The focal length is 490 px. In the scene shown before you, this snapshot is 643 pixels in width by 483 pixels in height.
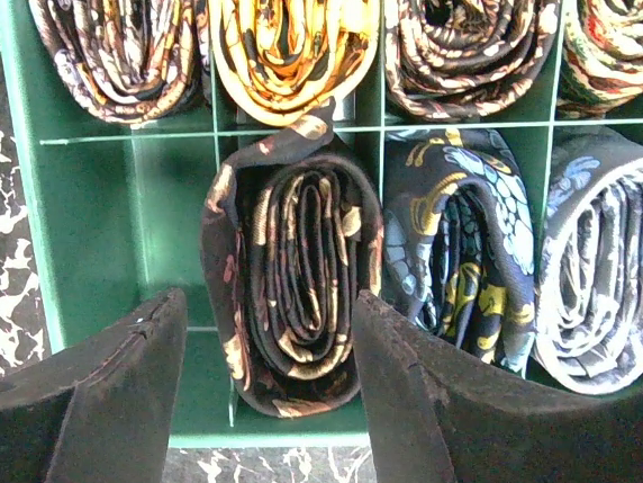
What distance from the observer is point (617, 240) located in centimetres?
19.2

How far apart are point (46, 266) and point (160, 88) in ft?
0.257

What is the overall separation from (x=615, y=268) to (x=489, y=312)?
5.0 centimetres

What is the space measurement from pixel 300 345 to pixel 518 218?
0.097 meters

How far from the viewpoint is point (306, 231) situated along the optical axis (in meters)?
0.199

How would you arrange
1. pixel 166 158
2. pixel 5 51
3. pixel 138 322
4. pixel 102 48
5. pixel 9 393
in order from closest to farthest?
pixel 9 393, pixel 138 322, pixel 5 51, pixel 102 48, pixel 166 158

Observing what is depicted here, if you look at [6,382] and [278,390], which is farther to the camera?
[278,390]

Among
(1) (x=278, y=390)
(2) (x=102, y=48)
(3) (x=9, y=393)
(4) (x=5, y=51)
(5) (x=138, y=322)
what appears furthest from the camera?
(1) (x=278, y=390)

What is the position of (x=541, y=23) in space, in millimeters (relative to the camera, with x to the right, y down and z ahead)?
(73, -73, 168)

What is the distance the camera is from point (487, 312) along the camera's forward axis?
19.6cm

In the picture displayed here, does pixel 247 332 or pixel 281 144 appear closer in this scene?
pixel 281 144

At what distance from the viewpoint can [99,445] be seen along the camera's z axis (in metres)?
0.075

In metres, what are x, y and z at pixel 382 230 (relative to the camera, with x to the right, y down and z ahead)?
(0.021, -0.004, 0.178)

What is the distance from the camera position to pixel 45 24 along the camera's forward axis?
0.154 m

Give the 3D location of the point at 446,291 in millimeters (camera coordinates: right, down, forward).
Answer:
(50, 20, 201)

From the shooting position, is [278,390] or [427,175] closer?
[427,175]

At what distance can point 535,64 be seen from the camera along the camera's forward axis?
0.552 ft

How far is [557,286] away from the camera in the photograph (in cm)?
19.5

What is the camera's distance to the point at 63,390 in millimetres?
68

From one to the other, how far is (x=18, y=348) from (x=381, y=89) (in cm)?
24.1

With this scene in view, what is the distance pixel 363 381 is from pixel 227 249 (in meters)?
0.069

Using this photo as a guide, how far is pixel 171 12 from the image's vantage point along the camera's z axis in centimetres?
17.1

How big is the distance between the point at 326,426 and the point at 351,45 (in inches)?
5.69
